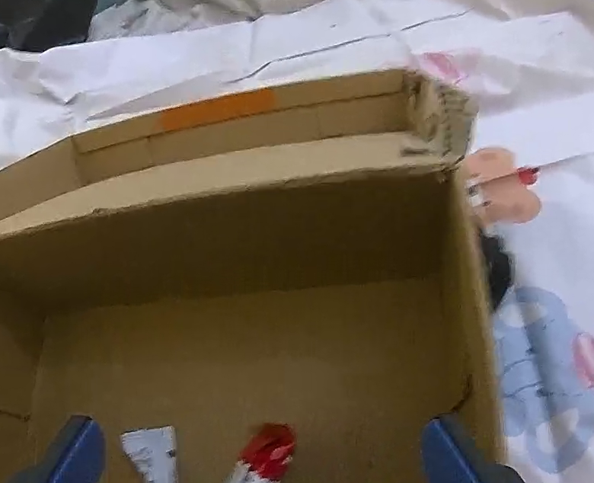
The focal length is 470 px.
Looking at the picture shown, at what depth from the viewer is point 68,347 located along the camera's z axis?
287 millimetres

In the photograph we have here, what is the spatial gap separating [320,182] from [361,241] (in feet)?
0.17

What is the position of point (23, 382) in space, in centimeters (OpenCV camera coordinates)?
(-18.4, 9.1, 26.8)

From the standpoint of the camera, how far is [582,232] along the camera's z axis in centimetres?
29.1

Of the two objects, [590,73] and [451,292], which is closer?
[451,292]

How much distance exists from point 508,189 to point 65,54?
1.895ft

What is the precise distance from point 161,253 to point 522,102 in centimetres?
37.1

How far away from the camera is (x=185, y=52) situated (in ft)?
2.21

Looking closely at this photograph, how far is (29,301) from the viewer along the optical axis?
0.914 ft

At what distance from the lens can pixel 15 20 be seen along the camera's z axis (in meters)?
0.57

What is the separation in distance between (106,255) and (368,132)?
0.21 metres

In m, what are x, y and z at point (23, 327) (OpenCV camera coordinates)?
(-0.186, 0.055, 0.279)

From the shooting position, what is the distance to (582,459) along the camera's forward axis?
19.6 centimetres

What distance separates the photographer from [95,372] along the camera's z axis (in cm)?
27.4

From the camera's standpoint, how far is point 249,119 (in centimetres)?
35.3

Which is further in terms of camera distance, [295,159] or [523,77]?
[523,77]

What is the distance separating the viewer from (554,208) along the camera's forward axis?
1.035ft

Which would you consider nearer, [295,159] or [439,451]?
[439,451]

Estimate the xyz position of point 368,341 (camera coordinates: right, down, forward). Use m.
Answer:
(0.039, 0.054, 0.250)

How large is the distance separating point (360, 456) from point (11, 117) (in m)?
0.55

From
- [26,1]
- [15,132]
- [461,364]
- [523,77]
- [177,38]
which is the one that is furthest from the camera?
[177,38]

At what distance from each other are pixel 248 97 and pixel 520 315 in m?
0.25

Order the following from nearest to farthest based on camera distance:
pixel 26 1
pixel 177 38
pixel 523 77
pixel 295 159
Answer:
pixel 295 159 → pixel 523 77 → pixel 26 1 → pixel 177 38
